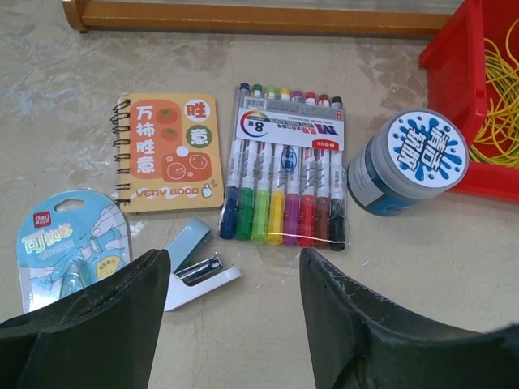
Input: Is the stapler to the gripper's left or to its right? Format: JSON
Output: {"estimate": "left"}
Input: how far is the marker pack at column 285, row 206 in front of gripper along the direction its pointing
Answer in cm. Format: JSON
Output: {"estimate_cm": 10.1}
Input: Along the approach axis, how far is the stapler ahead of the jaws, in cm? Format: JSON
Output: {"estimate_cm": 4.1}
